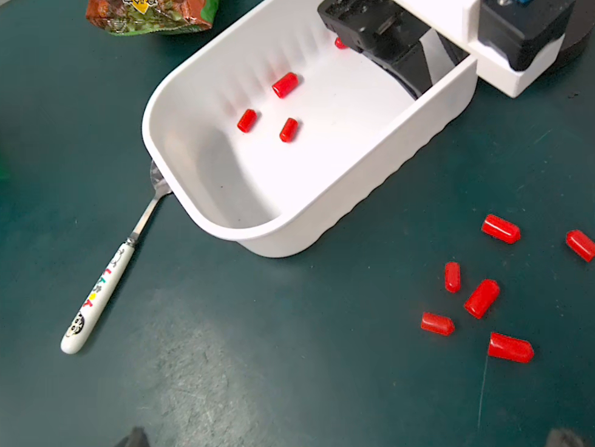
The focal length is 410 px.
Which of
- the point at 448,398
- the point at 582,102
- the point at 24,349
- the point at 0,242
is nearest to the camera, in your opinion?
the point at 448,398

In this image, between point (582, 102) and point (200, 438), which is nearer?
point (200, 438)

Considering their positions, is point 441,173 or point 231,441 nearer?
point 231,441

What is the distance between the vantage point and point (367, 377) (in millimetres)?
258

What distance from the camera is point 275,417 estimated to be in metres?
0.26

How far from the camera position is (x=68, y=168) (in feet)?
1.37

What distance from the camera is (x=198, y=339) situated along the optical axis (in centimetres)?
30.2

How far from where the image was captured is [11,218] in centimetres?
40.8

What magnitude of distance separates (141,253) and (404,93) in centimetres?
25.4

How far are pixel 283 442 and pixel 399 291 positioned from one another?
0.12m

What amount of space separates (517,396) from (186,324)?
0.745 ft

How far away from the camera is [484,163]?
0.30 m

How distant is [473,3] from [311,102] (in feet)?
0.55

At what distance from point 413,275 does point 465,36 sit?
0.477 feet

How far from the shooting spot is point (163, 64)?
1.472 ft

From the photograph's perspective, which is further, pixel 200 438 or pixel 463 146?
pixel 463 146

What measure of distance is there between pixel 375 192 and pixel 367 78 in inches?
4.43

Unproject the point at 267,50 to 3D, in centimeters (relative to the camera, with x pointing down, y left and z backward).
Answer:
(-13.9, 2.3, -35.8)

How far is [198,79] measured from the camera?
1.116 feet

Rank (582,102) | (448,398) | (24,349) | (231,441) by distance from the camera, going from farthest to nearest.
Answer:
(24,349) → (582,102) → (231,441) → (448,398)

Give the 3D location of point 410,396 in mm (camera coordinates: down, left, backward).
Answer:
(99, -71, -246)

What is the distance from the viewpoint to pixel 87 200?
1.284 feet

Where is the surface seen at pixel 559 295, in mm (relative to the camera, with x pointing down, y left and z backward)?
(43, -168, -245)
